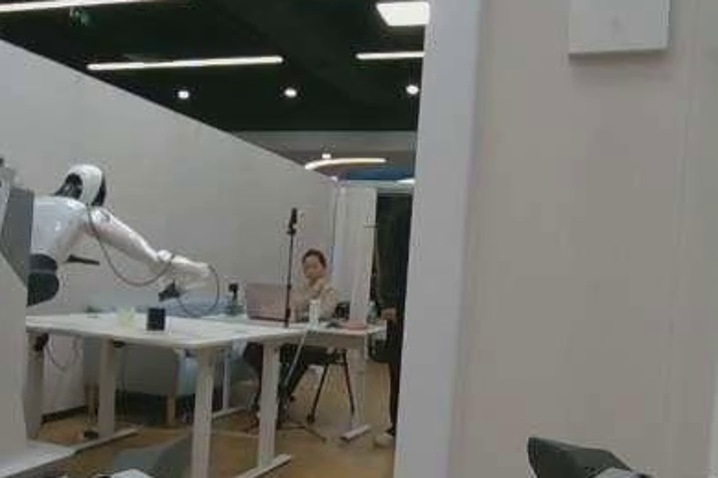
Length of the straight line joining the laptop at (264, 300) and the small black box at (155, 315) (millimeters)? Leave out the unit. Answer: 1362
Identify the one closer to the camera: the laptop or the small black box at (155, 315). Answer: small black box
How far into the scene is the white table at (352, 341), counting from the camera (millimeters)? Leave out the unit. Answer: 4594
